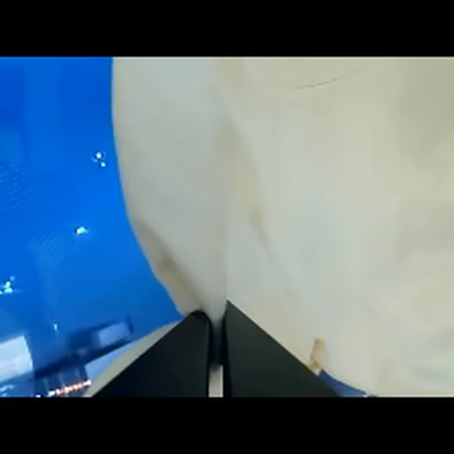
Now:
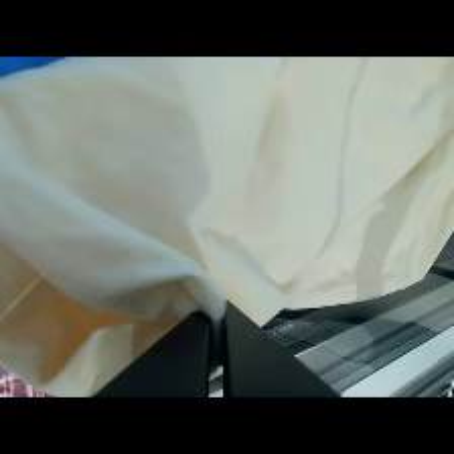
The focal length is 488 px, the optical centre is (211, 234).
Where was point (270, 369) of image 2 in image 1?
on the gripper
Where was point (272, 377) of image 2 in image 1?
on the gripper
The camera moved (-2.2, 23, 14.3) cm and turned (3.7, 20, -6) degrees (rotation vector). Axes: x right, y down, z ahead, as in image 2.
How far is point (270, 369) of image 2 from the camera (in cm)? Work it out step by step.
Same point in image 1: it moves with the camera, so can't triangulate
Depth ≈ 12.8 cm
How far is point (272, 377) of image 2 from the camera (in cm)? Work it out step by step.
Same point in image 1: it moves with the camera, so can't triangulate
Depth ≈ 12.5 cm
